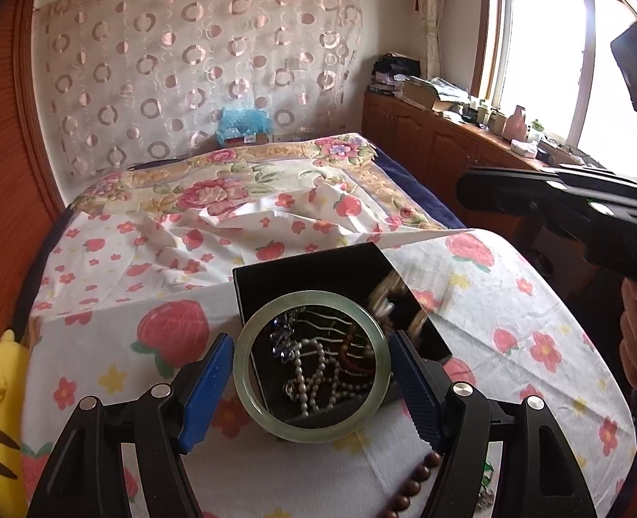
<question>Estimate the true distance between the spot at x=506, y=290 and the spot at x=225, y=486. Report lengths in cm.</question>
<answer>approx. 36 centimeters</answer>
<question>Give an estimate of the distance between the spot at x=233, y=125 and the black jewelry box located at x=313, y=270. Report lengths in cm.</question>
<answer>approx. 181 centimeters</answer>
